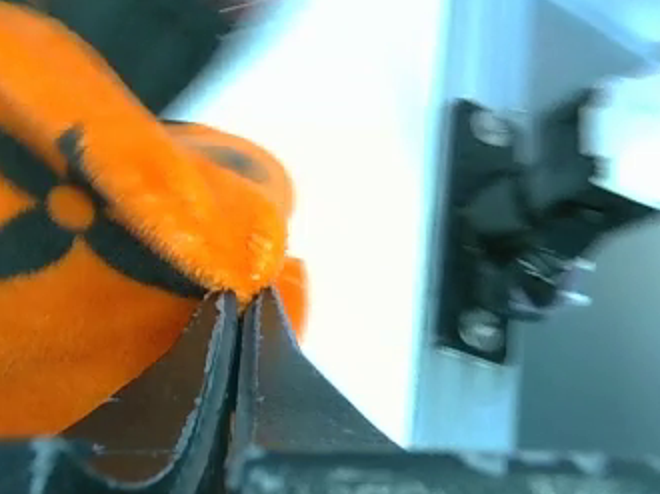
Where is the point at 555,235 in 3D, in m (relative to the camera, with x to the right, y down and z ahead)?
(0.145, -0.008, 0.514)

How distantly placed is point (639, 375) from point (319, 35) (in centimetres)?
38.1

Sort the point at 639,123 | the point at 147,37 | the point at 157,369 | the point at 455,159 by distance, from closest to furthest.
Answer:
1. the point at 157,369
2. the point at 147,37
3. the point at 639,123
4. the point at 455,159

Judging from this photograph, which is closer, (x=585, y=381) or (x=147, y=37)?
(x=147, y=37)

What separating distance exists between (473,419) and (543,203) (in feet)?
0.508

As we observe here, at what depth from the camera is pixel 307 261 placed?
0.498 metres

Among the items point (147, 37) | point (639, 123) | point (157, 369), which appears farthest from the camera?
point (639, 123)

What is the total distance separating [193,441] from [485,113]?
1.897 ft

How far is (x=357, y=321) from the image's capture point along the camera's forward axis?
1.670 feet

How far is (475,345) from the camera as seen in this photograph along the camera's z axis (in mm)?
553

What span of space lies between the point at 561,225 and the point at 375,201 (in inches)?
4.85

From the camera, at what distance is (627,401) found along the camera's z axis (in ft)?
2.110

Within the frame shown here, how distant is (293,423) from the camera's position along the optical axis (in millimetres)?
82

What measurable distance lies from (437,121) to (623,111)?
7.24 inches

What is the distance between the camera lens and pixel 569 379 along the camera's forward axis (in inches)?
24.00

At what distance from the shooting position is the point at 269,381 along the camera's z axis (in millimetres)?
95

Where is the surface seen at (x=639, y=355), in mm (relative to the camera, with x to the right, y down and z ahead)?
(257, 90, 669)

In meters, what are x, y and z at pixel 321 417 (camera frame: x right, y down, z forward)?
(-0.001, 0.018, 0.084)

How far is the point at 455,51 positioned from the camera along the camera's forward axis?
25.00 inches

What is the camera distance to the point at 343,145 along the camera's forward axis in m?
0.542

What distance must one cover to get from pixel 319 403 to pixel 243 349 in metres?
0.024

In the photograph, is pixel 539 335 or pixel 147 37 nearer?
pixel 147 37

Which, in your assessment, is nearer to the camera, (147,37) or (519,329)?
(147,37)
